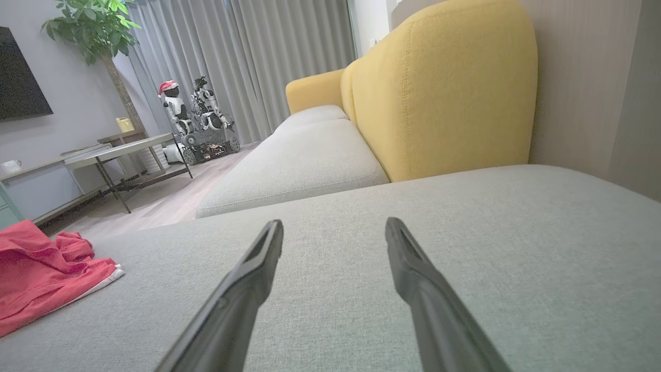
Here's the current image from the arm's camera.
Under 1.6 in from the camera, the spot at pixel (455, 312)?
No.
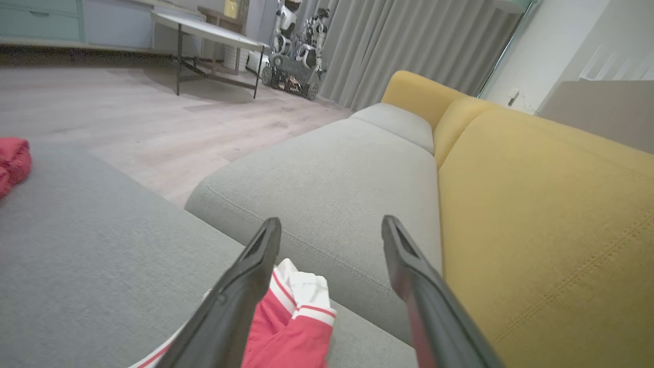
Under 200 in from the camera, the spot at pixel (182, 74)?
Yes.
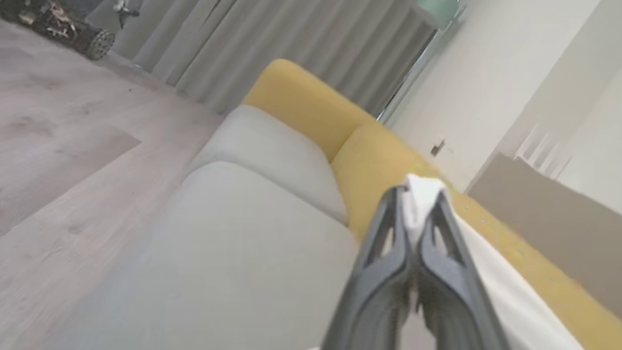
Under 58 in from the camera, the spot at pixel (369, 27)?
No.
